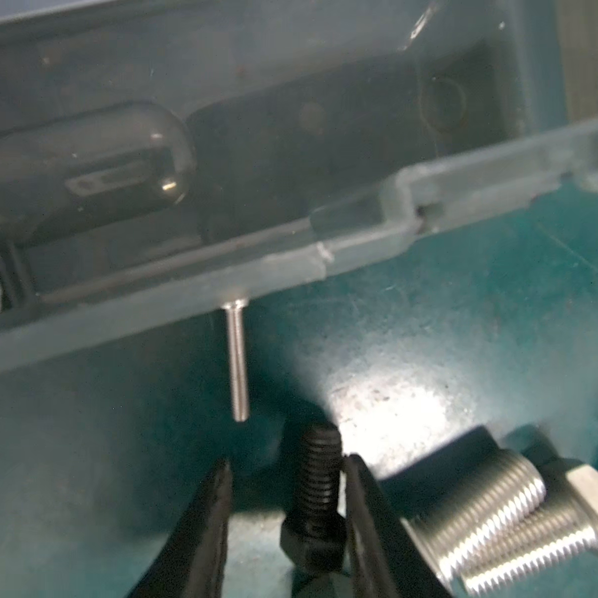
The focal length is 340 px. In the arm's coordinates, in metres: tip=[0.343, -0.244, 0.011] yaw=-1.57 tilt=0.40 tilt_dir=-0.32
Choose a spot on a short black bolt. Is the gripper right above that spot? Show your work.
Short black bolt: pixel (314, 526)
Going straight down, the gripper lands at: (281, 471)
Gap right in the picture ≈ 0.007 m
Gap up in the picture ≈ -0.008 m
Picture right, in the arm's axes = (cos(yaw), sin(yaw)) = (cos(-1.57), sin(-1.57)) = (0.001, -1.000)
Picture up, in the arm's axes = (-sin(yaw), cos(yaw)) = (1.000, 0.001)
Move = gap right × picture right + gap up × picture up = 0.007 × (0.001, -1.000) + (-0.008) × (1.000, 0.001) = (-0.008, -0.007) m
New position = tip + move = (0.343, -0.244) + (-0.008, -0.007) = (0.335, -0.251) m
Length of the move = √((-0.008)² + (-0.007)²) = 0.011 m
Lined up (within 0.02 m)? 0.011 < 0.02, so yes
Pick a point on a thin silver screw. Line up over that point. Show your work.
Thin silver screw: pixel (244, 403)
Going straight down, the gripper lands at: (281, 471)
Gap right in the picture ≈ -0.011 m
Gap up in the picture ≈ 0.021 m
Picture right, in the arm's axes = (cos(yaw), sin(yaw)) = (cos(-1.57), sin(-1.57)) = (0.001, -1.000)
Picture up, in the arm's axes = (-sin(yaw), cos(yaw)) = (1.000, 0.001)
Move = gap right × picture right + gap up × picture up = -0.011 × (0.001, -1.000) + 0.021 × (1.000, 0.001) = (0.021, 0.011) m
New position = tip + move = (0.343, -0.244) + (0.021, 0.011) = (0.364, -0.233) m
Length of the move = √(0.021² + 0.011²) = 0.024 m
Already lined up (within 0.02 m)? 0.024 ≥ 0.02, so no
